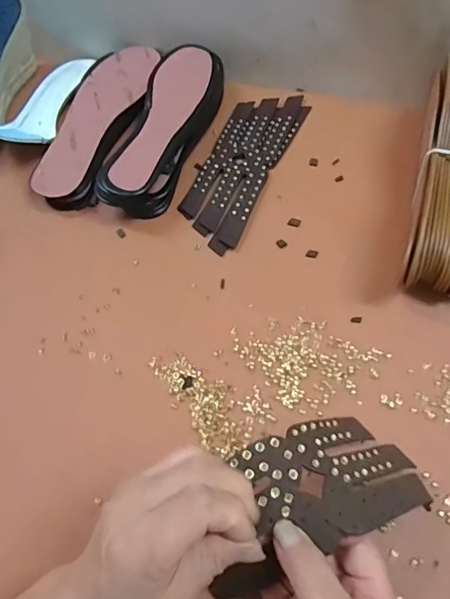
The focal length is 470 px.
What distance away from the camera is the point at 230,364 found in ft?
1.299

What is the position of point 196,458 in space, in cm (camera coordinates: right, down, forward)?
(-1.6, 8.4, 25.4)

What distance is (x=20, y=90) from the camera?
578 mm

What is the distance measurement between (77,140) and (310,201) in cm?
25.8

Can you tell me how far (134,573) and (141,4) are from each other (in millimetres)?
588

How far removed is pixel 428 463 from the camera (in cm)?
34.7

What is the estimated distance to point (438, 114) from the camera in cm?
41.7

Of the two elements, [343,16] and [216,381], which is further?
[343,16]

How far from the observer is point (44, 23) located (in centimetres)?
56.5

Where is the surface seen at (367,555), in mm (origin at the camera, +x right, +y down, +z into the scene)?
(77, 137, 262)

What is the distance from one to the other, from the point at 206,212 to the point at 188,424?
0.687ft

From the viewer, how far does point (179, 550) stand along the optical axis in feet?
0.730

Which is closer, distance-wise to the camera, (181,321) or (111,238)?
(181,321)

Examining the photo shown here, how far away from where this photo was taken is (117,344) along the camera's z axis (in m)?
0.410

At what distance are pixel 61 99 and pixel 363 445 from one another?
0.506 meters

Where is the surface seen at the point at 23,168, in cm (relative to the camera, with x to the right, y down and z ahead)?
(-23.3, -15.2, 52.9)

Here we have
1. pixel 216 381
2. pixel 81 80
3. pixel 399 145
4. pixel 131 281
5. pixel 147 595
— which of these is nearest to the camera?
pixel 147 595

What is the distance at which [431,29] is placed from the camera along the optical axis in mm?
457

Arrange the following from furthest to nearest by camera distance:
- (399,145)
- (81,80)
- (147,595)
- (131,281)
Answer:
(81,80)
(399,145)
(131,281)
(147,595)

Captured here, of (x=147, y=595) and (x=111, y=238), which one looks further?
(x=111, y=238)

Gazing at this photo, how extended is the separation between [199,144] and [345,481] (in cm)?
38.1

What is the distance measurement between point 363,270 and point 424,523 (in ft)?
0.673

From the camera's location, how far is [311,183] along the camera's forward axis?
483 millimetres
